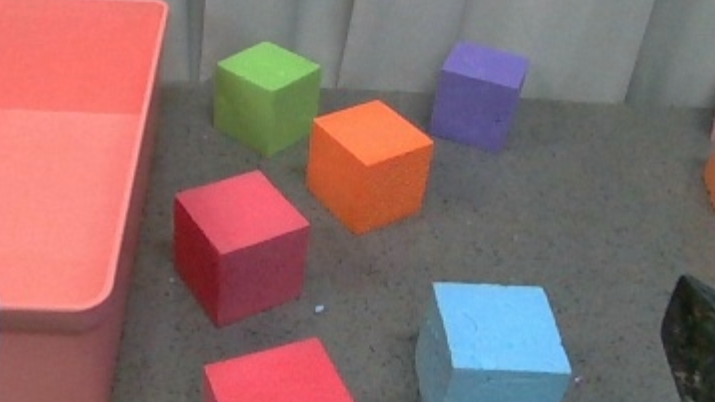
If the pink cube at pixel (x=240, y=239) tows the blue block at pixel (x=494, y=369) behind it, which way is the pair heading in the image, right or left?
Left.

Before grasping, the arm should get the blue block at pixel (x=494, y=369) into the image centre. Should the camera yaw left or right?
Right.

